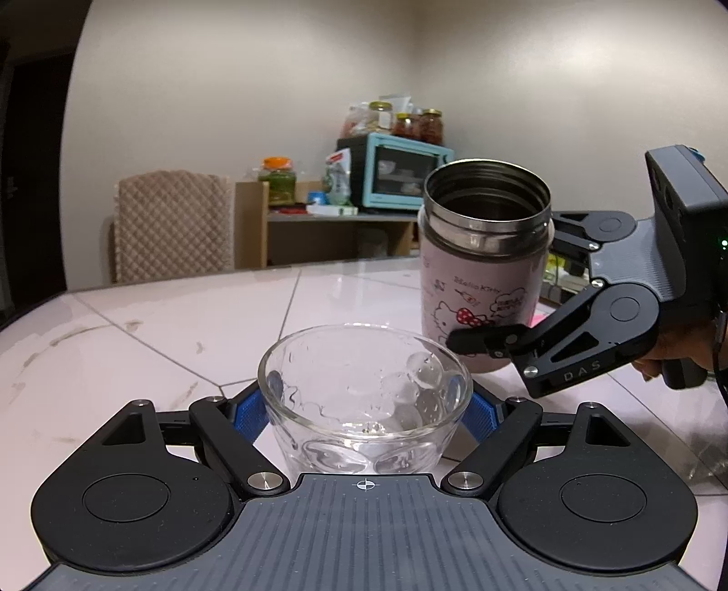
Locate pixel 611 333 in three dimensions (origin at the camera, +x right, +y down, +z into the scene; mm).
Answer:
(123, 17, 139)

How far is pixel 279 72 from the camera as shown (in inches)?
44.76

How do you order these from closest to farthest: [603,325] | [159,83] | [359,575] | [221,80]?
[359,575] → [603,325] → [159,83] → [221,80]

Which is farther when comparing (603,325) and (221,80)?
(221,80)

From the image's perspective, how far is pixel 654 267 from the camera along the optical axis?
0.14 metres

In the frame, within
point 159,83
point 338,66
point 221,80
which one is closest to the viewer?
point 159,83

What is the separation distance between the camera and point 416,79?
1.47m

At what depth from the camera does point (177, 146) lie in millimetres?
1033

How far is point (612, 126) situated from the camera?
0.81 m

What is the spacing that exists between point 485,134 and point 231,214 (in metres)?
1.07

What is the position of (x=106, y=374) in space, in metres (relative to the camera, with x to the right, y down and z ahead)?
(-0.231, 0.067, 0.236)

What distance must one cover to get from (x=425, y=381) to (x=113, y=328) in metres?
0.36

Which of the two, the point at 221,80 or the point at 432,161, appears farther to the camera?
the point at 432,161

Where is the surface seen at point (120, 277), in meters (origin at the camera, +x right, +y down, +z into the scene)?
(-0.796, -0.072, 0.902)

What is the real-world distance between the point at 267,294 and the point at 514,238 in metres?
0.38

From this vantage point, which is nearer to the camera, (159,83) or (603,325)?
(603,325)

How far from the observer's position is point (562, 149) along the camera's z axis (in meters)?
0.98

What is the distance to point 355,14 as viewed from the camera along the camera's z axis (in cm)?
120.2

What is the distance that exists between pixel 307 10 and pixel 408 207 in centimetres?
102.5

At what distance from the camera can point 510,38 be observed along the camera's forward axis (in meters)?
1.02

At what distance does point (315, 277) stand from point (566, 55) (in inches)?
48.59

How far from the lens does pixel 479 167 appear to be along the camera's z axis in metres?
0.21

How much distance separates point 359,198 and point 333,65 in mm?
662
